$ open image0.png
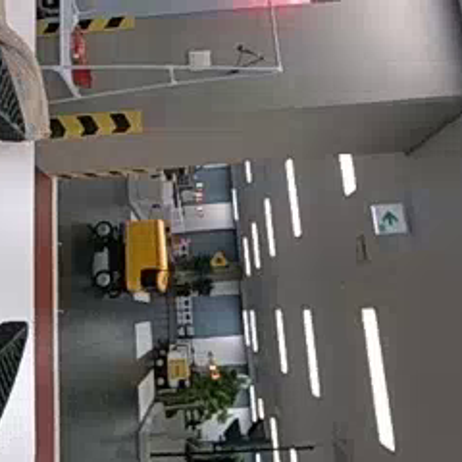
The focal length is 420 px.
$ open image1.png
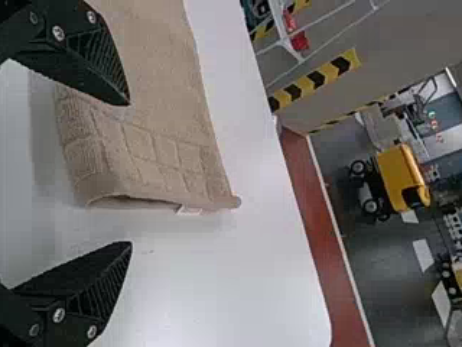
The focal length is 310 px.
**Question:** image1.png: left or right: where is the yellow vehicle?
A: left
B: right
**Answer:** B

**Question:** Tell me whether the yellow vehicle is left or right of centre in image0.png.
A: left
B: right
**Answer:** A

